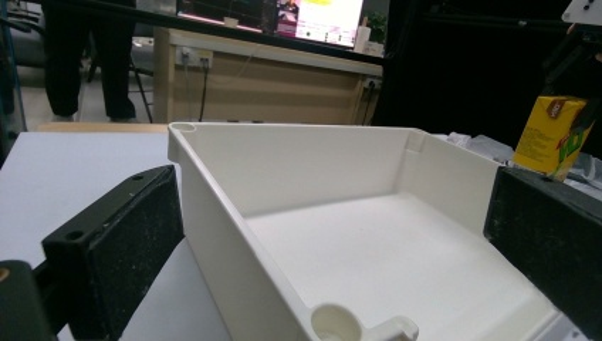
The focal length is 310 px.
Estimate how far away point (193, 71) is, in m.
1.483
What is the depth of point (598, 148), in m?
0.607
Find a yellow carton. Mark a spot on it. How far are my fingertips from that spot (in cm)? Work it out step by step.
Where the fingertips would meet: pixel (328, 176), depth: about 11.2 cm
Yellow carton: pixel (557, 130), depth: about 35.3 cm
Ahead = object depth - fingertip depth = 35.3 - 11.2 = 24.1 cm
Right of the fingertips: about 28.6 cm
Down from the fingertips: about -4.9 cm
Distance = sqrt(ahead^2 + right^2 + down^2) = sqrt(24.1^2 + 28.6^2 + (-4.9)^2) = 37.7 cm
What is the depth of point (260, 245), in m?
0.117
